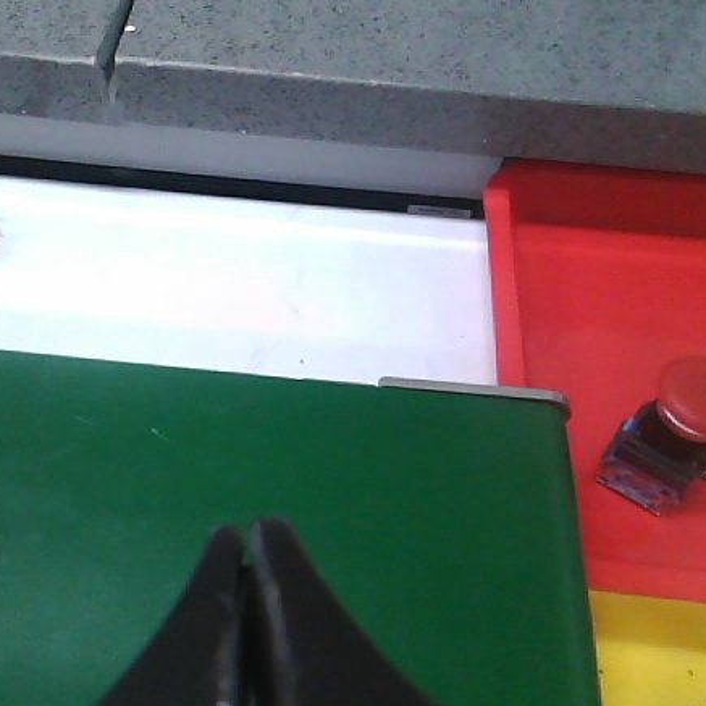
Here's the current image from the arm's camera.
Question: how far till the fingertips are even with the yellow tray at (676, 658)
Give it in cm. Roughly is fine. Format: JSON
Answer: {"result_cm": 18}

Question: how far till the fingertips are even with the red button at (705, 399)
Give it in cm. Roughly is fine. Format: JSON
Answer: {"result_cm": 20}

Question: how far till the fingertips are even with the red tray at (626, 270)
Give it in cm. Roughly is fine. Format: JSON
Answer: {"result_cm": 36}

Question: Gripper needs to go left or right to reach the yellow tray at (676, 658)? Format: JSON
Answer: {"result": "right"}

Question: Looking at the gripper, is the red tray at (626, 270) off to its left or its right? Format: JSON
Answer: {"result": "right"}

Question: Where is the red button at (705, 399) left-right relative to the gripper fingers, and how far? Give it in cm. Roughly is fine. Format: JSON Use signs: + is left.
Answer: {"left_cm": -18}

